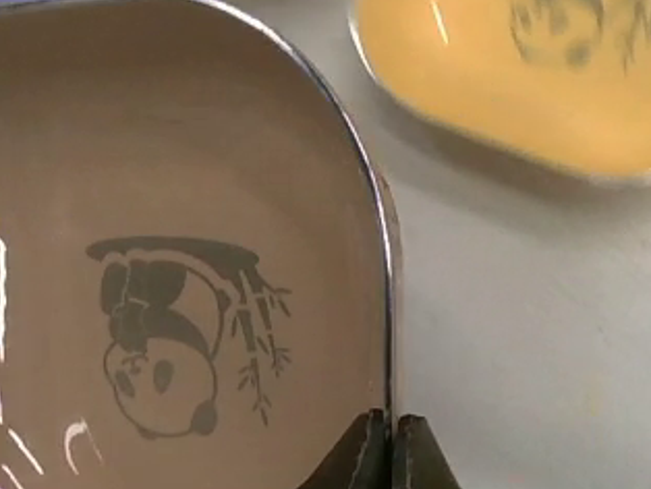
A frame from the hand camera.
**Estimate the distance from the camera to the point at column 57, row 415. Give it in centimeters. No need to be exact.**
21

**Estimate the distance from the camera to the point at column 419, row 75. Give it in centimeters. No need to be exact.**
31

**Estimate the distance from the camera to the point at column 135, row 162. Give it in centimeters. No need to be exact.**
20

**Estimate the distance from the camera to the point at column 204, row 378. Give it in centimeters. No need to be exact.**
19

**Estimate the distance from the camera to the point at column 48, row 297. Give it in centimeters. No need to be exact.**
21

**Estimate the distance from the camera to the point at column 625, row 13. Give it in centimeters. No need to be exact.**
29

**Please report the distance between the lens and the point at column 587, row 129. Give it in centimeters. No need to be exact.**
29

